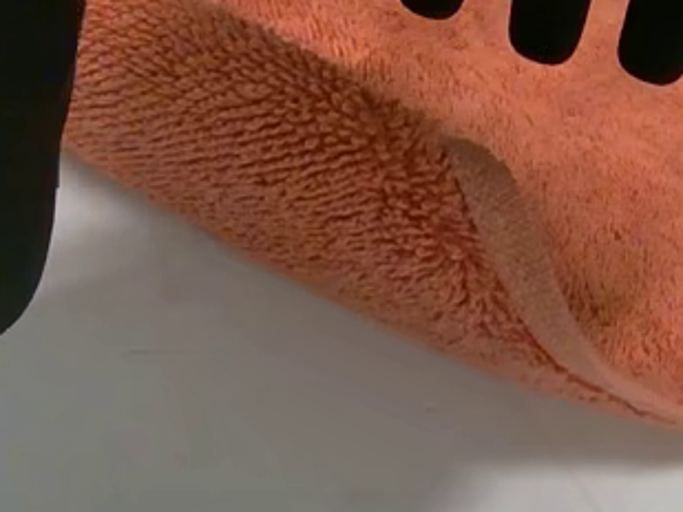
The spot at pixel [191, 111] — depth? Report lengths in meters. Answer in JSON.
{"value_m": 0.138}
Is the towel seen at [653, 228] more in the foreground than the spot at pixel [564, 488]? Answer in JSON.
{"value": false}
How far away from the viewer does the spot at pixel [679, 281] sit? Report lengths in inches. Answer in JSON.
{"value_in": 8.9}
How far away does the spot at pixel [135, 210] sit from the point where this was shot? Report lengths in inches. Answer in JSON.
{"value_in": 6.5}
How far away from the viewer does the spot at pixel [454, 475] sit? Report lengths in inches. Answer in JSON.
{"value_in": 6.5}
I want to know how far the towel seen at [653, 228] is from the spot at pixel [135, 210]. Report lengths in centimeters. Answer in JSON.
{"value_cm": 14.2}
